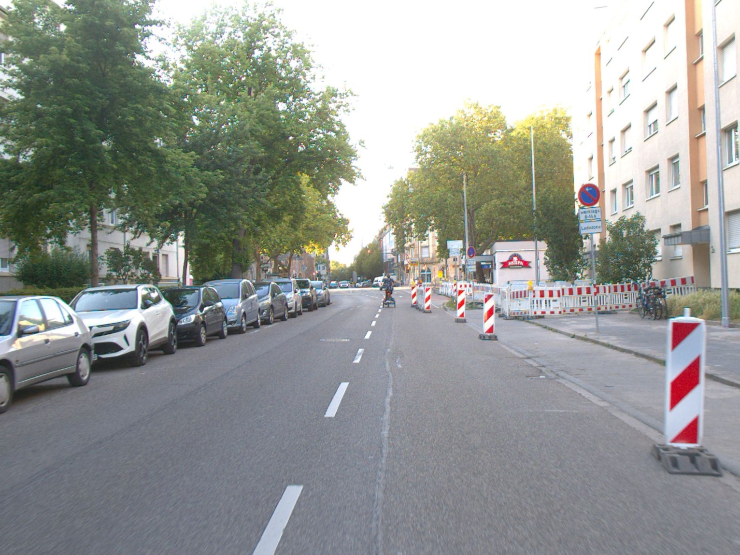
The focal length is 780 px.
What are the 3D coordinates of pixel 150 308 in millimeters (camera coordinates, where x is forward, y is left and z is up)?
(16150, 4459, -610)

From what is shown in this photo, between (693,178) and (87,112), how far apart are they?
72.4 ft

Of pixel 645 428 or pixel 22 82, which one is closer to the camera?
pixel 645 428

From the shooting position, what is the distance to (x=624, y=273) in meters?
33.5

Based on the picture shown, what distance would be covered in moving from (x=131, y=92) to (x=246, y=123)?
20.3 m

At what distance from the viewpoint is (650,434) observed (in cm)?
750

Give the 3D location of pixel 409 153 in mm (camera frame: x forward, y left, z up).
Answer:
(76033, -3918, 11544)

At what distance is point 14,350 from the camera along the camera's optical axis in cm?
1011

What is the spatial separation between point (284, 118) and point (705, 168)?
2283cm

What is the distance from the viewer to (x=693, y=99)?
30088 millimetres

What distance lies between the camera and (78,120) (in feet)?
72.9

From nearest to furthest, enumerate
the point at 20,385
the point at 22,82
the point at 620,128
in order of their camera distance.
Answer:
1. the point at 20,385
2. the point at 22,82
3. the point at 620,128

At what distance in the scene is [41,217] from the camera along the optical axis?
973 inches

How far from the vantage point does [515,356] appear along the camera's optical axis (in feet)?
51.3

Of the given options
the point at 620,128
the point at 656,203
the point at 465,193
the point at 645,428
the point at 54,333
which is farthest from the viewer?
the point at 465,193

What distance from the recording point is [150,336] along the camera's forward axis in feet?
51.4

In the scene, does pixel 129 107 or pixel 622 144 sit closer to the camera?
pixel 129 107

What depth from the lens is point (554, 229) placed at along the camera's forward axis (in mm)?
41779

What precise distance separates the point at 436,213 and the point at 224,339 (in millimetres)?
55946

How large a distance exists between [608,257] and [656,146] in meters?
5.96

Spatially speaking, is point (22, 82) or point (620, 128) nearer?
point (22, 82)

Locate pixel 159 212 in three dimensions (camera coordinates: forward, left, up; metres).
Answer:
(28.30, 7.51, 2.21)

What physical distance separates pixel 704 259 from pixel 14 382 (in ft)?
87.5
